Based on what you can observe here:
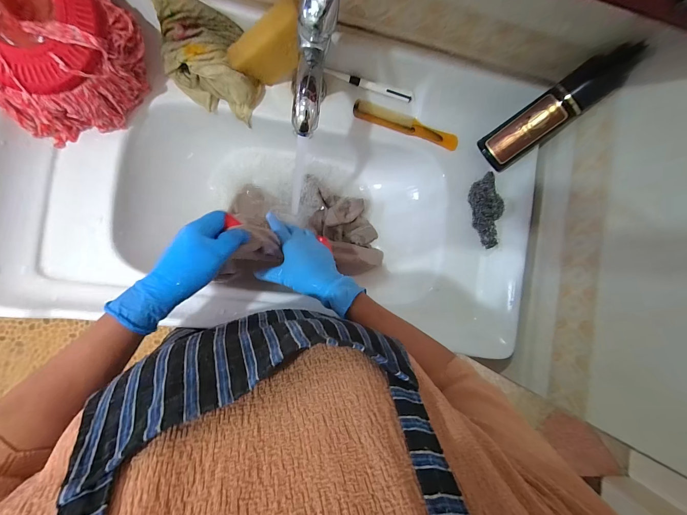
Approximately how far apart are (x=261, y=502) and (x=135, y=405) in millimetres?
102

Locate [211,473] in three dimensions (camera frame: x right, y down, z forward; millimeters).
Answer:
(-67, 109, 146)

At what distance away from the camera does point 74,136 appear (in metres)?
0.428

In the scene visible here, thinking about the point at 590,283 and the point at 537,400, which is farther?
the point at 537,400

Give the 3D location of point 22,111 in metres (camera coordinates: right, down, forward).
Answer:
(-0.426, -0.195, 0.382)

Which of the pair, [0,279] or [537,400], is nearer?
[0,279]

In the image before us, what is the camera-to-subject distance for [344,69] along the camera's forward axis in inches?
18.48

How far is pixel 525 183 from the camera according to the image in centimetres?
50.5

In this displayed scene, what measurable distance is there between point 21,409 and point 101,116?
14.80 inches

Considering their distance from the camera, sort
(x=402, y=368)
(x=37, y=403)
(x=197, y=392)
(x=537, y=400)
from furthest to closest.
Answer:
1. (x=537, y=400)
2. (x=37, y=403)
3. (x=402, y=368)
4. (x=197, y=392)

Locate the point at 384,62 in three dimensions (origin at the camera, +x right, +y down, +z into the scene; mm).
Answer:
(65, -309, 459)

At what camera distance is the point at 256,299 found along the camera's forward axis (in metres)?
0.473

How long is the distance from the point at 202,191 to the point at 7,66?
0.266m

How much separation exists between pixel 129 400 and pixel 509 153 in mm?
591

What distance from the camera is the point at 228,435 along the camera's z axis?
0.164 meters

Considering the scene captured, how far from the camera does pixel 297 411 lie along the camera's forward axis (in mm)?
177

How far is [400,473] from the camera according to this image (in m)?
0.147

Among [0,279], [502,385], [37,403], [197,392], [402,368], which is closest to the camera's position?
[197,392]

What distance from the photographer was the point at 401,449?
0.159 metres

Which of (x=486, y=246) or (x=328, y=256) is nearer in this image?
(x=328, y=256)

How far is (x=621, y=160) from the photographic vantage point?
39.5 centimetres

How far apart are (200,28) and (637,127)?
1.978ft

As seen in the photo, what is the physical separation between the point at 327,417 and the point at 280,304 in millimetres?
316
